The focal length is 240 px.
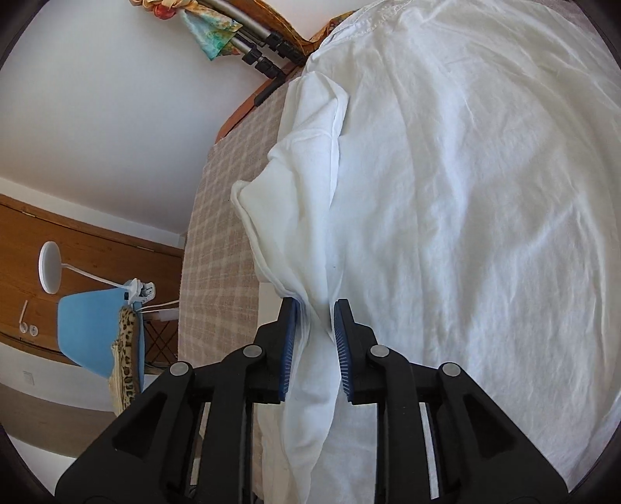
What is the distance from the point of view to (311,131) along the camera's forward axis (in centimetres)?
15.2

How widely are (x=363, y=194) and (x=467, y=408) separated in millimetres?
131

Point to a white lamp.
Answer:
(51, 267)

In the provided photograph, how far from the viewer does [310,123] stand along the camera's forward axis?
156 mm

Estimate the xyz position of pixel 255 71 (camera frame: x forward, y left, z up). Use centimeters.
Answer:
(35.2, 10.5, 32.2)

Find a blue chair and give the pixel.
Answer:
(92, 333)

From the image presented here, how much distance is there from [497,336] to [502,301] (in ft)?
0.054

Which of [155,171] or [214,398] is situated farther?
[155,171]

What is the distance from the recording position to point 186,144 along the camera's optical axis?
567 millimetres

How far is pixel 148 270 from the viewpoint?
126.4 cm

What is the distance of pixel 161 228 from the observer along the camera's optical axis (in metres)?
1.392

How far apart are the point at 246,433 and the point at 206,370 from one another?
1.27 inches

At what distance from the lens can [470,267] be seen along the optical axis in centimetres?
9.6

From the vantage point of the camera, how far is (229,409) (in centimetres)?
5.2

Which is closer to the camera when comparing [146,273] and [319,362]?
[319,362]

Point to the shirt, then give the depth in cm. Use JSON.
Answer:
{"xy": [465, 193], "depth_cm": 10.4}

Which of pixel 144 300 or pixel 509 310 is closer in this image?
pixel 509 310

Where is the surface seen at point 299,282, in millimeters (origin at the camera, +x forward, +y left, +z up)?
(123, 7, -19)

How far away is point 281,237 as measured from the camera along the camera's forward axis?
129 millimetres

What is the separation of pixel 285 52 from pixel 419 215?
1.034 feet
